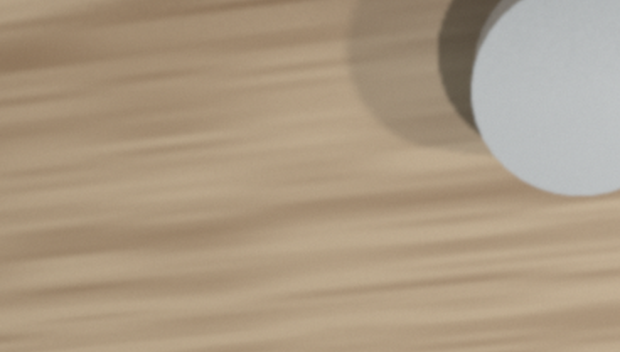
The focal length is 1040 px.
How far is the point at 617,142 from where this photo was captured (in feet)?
0.581

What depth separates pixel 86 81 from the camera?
20.9cm

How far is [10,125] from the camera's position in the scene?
215 millimetres

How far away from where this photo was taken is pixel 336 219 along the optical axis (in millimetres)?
210

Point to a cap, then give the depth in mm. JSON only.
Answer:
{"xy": [582, 81], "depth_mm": 175}

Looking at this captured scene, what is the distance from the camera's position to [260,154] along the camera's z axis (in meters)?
0.208

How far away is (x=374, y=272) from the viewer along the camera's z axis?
212mm
